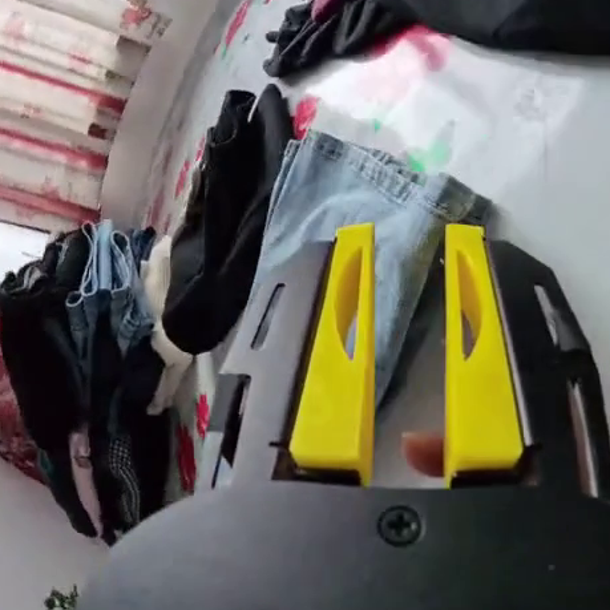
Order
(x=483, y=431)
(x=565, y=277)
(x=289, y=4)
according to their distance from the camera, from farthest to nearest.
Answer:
(x=289, y=4)
(x=565, y=277)
(x=483, y=431)

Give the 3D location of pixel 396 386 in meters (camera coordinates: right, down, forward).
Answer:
(0.058, 0.054, 0.238)

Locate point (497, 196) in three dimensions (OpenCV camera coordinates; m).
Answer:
(0.109, -0.061, 0.188)

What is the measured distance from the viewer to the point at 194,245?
0.556 m

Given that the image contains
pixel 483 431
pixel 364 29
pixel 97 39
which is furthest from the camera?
pixel 97 39

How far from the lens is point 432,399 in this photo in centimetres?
21.3

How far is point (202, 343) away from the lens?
53.9 cm

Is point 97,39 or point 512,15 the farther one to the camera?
point 97,39

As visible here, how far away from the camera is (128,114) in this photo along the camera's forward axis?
4.592 ft

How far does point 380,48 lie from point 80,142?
61.25 inches

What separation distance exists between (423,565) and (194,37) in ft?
5.690

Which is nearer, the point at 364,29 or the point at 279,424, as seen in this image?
the point at 279,424

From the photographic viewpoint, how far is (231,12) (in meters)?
1.113

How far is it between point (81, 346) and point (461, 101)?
680 millimetres

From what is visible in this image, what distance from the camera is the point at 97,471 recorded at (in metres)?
0.711

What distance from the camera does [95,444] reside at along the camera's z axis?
71.4cm

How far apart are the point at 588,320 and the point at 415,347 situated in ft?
0.355

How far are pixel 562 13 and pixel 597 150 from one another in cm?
7.9

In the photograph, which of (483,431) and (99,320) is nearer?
(483,431)

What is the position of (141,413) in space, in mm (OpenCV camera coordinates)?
(-336, 225, 735)

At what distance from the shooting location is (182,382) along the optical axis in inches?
28.54

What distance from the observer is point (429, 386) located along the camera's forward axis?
8.51 inches

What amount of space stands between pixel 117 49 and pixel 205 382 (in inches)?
54.23
